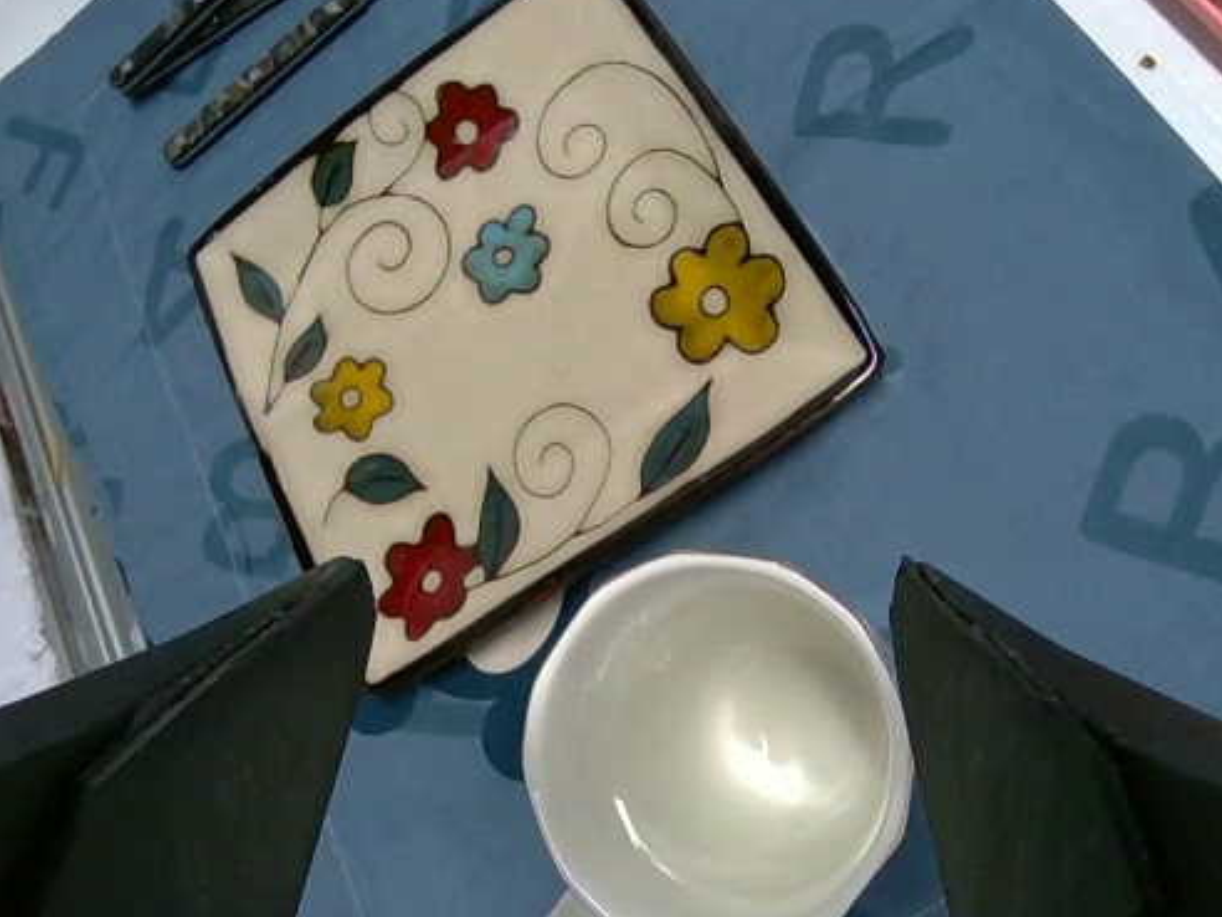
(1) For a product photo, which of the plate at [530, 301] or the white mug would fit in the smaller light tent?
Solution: the white mug
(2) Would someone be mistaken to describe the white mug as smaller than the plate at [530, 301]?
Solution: no
